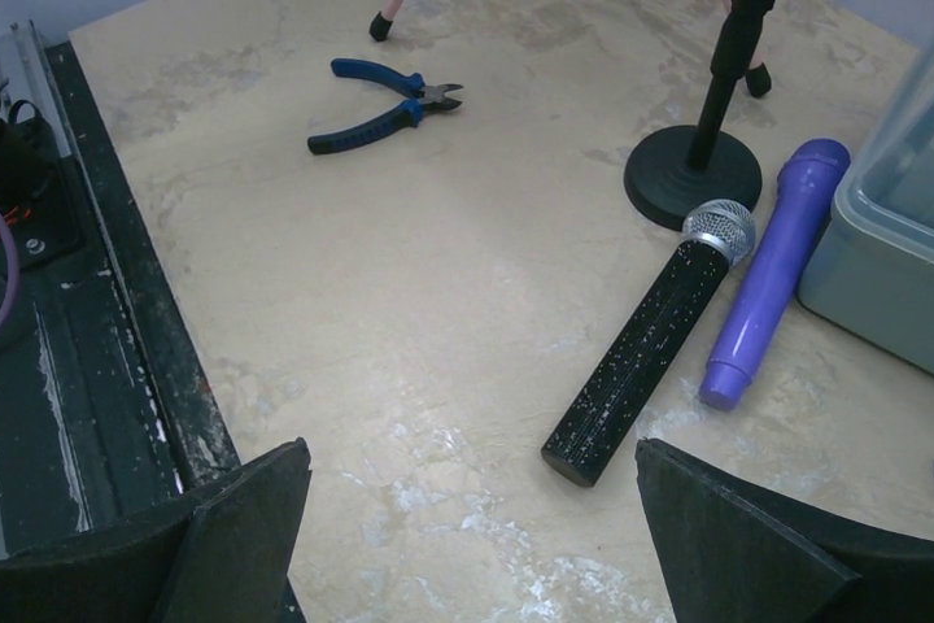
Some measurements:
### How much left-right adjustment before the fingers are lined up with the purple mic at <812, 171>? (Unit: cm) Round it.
right 25 cm

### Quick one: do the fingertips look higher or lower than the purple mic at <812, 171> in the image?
lower

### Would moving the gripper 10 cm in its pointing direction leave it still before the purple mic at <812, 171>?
yes

